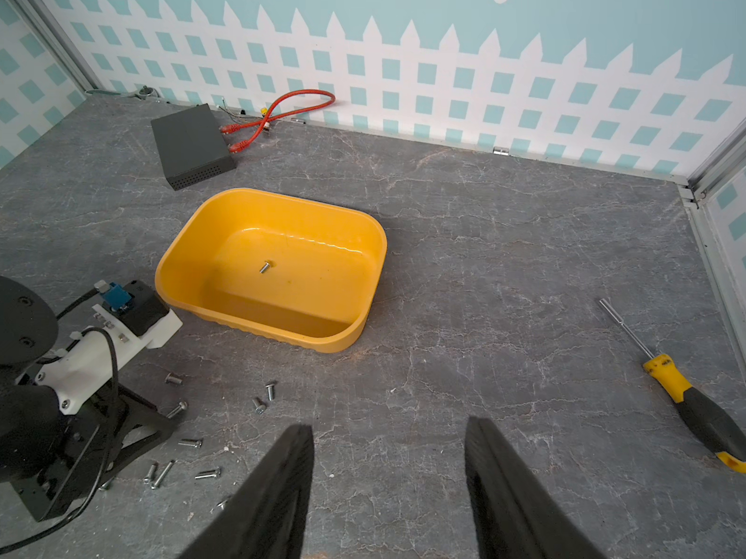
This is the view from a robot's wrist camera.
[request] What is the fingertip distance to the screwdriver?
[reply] 38.7 cm
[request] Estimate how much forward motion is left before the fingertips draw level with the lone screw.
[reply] 31.7 cm
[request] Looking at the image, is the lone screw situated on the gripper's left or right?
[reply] left
